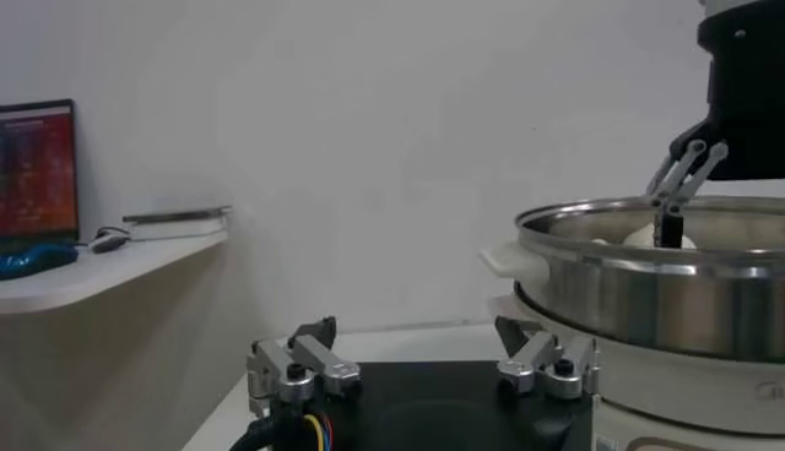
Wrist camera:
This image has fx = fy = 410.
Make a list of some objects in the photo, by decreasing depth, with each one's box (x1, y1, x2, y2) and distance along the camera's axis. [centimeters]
- black computer mouse: [90, 234, 130, 254], 60.6 cm
- blue computer mouse: [0, 244, 78, 281], 49.0 cm
- white electric cooker: [482, 197, 785, 451], 27.3 cm
- stainless steel steamer pot: [513, 197, 785, 362], 26.1 cm

